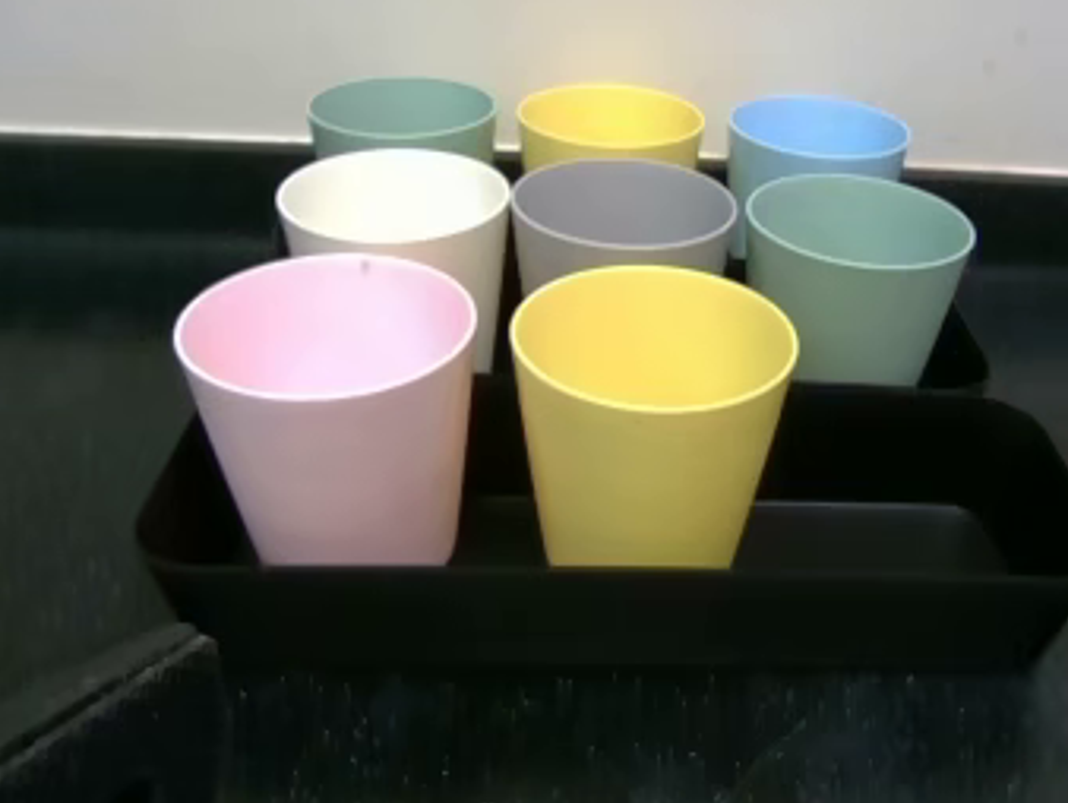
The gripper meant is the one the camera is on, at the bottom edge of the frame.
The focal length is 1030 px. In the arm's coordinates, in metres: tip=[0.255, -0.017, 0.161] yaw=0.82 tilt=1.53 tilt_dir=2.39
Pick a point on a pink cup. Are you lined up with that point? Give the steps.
Pink cup: pixel (327, 409)
Going straight down, the gripper lands: below the image
Error right in the image ≈ -0.082 m
Error up in the image ≈ 0.132 m
Image right, in the arm's axes = (cos(yaw), sin(yaw)) = (cos(0.82), sin(0.82)) = (0.682, 0.731)
Image up, in the arm's axes = (-sin(yaw), cos(yaw)) = (-0.731, 0.682)
Move = error right × image right + error up × image up = -0.082 × (0.682, 0.731) + 0.132 × (-0.731, 0.682) = (-0.152, 0.030) m
Target = tip + move = (0.255, -0.017) + (-0.152, 0.030) = (0.103, 0.013) m
Length of the move = √((-0.152)² + 0.030²) = 0.155 m
Lined up (within 0.02 m)? 0.155 ≥ 0.02, so no
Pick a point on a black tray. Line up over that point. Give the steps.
Black tray: pixel (933, 599)
Going straight down, the gripper lands: below the image
Error right in the image ≈ 0.070 m
Error up in the image ≈ 0.149 m
Image right, in the arm's axes = (cos(yaw), sin(yaw)) = (cos(0.82), sin(0.82)) = (0.682, 0.731)
Image up, in the arm's axes = (-sin(yaw), cos(yaw)) = (-0.731, 0.682)
Move = error right × image right + error up × image up = 0.070 × (0.682, 0.731) + 0.149 × (-0.731, 0.682) = (-0.061, 0.153) m
Target = tip + move = (0.255, -0.017) + (-0.061, 0.153) = (0.194, 0.136) m
Length of the move = √((-0.061)² + 0.153²) = 0.165 m
Lined up before the move (within 0.02 m)? 0.165 ≥ 0.02, so no
